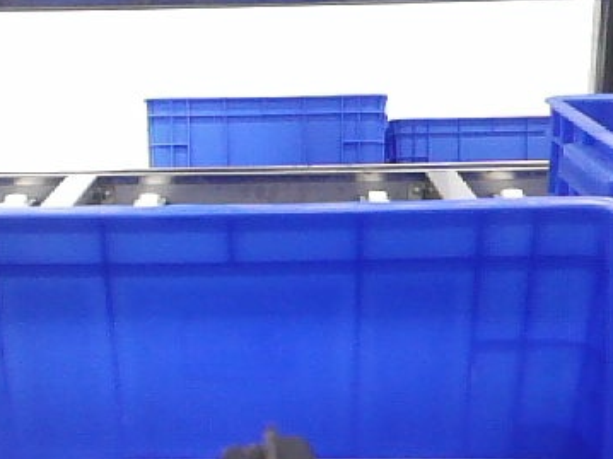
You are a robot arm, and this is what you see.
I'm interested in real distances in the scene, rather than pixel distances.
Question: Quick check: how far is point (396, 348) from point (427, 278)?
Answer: ~4.5 centimeters

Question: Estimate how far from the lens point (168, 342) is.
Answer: 47.1 centimeters from the camera.

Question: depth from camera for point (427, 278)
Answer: It's 46.6 centimeters away.

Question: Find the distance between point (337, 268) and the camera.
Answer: Maybe 46.2 centimeters.

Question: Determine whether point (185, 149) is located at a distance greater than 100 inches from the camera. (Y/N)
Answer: N

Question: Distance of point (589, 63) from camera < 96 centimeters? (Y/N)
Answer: N

